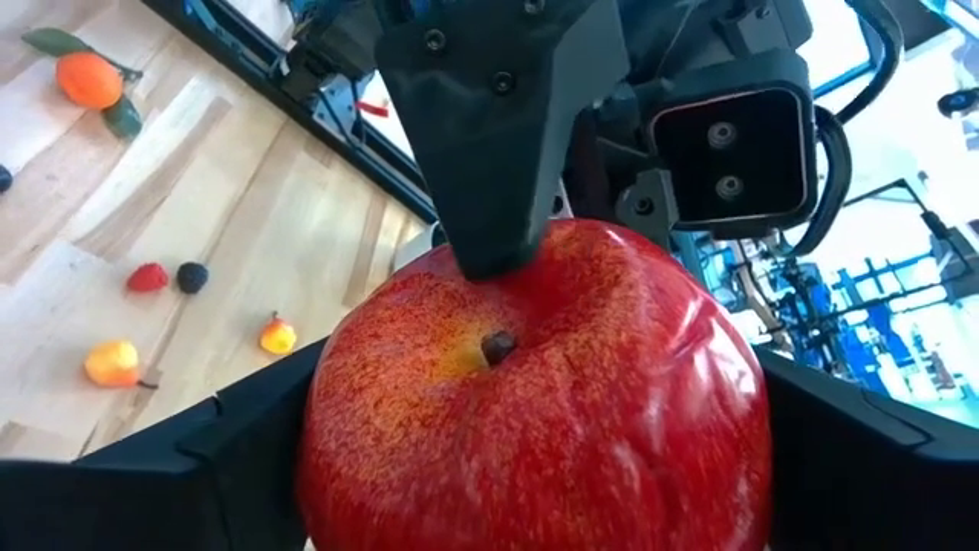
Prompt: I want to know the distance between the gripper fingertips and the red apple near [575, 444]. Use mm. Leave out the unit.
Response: 46

